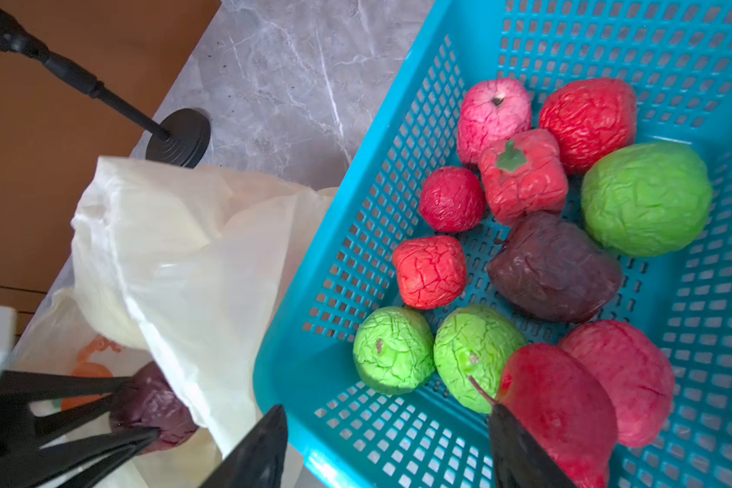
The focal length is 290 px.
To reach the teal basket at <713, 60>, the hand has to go right.
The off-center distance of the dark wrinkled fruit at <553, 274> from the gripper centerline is 10.8 cm to the right.
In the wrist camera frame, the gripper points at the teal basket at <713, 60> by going up.
